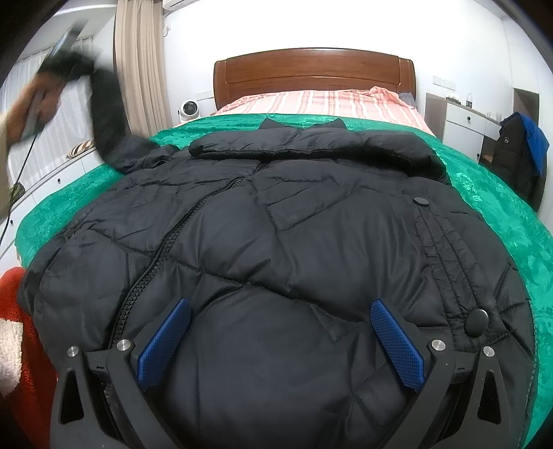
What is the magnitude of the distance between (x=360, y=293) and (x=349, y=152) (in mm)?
183

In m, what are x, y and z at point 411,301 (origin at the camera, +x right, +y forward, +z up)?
(0.071, 0.096, -0.035)

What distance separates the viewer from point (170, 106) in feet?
6.718

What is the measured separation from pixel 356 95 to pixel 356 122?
90.1 centimetres

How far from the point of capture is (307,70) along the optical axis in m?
1.460

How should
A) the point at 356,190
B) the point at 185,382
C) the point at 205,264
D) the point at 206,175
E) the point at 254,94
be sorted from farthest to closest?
the point at 254,94 > the point at 206,175 > the point at 356,190 > the point at 205,264 > the point at 185,382

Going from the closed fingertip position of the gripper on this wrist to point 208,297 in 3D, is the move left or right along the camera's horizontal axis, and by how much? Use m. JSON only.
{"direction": "left", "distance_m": 0.040}

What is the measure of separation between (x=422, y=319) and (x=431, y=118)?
2.099m

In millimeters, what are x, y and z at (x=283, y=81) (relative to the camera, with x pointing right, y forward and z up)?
(23, 1554, 1403)

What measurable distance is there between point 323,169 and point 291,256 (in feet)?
0.376

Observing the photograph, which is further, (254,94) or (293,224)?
(254,94)

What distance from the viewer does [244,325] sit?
3.76 inches

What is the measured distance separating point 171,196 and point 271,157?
0.121 metres

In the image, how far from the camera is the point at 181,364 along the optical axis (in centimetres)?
7.8

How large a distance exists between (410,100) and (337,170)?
1.830 metres

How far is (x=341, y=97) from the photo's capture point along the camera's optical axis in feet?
4.422

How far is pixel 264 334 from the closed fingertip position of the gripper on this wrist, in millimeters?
39

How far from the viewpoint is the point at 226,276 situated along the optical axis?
115mm

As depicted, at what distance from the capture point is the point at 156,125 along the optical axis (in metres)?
1.930

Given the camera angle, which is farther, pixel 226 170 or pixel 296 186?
pixel 226 170

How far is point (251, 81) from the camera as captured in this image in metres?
1.625

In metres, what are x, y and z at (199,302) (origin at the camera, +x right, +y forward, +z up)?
(-0.044, 0.106, -0.036)

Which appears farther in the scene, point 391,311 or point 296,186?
point 296,186

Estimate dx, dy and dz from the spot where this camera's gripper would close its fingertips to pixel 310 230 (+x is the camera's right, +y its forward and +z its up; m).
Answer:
(0.017, 0.003, 0.040)

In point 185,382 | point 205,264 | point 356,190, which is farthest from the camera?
point 356,190

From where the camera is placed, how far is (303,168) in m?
0.198

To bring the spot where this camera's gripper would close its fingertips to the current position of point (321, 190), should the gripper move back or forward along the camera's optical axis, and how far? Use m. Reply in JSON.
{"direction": "forward", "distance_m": 0.039}
